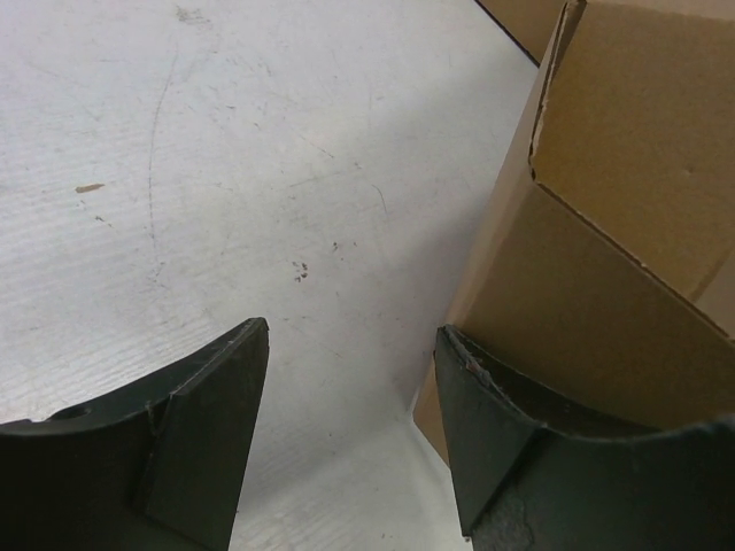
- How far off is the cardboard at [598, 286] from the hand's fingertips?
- 7.8 centimeters.
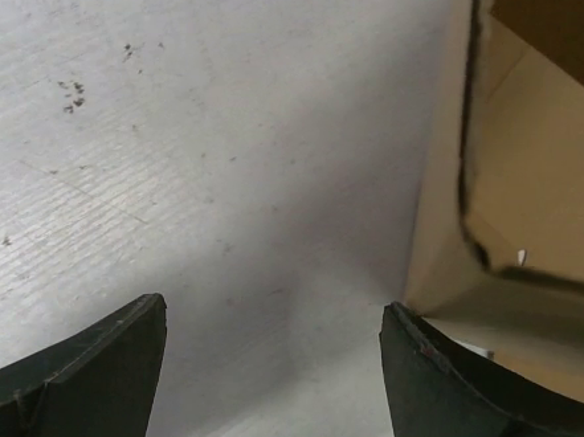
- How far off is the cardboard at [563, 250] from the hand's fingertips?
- 19.7 centimeters.
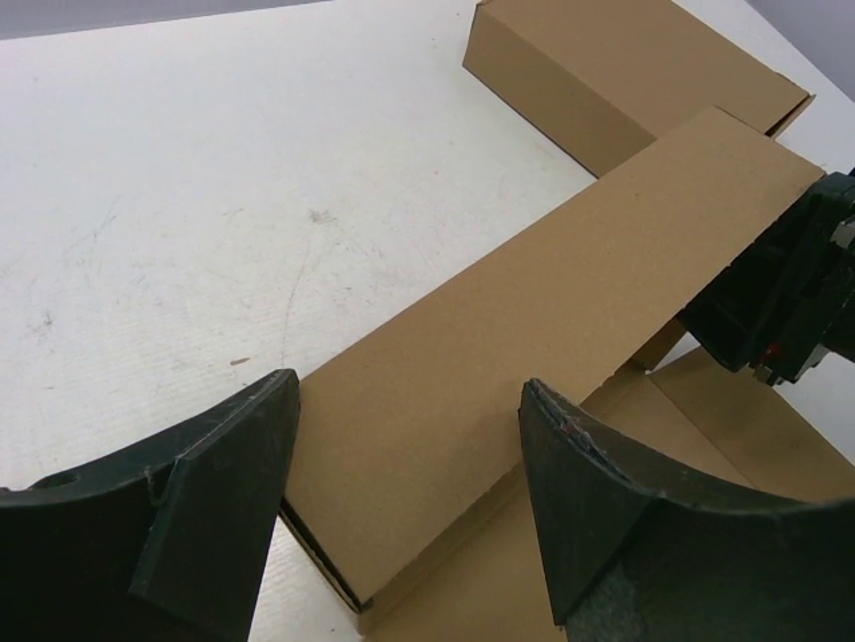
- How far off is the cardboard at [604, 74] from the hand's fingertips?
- 39.3 centimeters.
